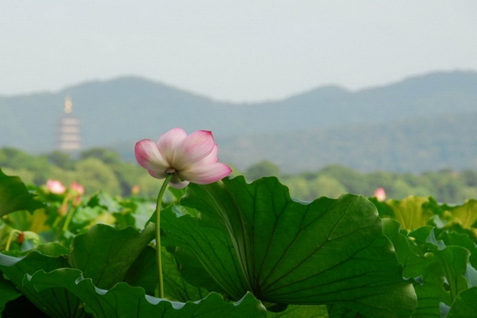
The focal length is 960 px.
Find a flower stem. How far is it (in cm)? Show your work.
Location: (159, 234)
Endpoints: (159, 297), (167, 175)
Size in pixels = sqrt((167 - 159)**2 + (297 - 175)**2) = 122 px
Actual size ~ 22.1 cm
Depth = focal length * actual size / size in pixels = 960 * 22.1 / 122 = 173.9 cm
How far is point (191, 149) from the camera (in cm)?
175.7
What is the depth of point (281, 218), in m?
1.784
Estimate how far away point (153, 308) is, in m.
1.577
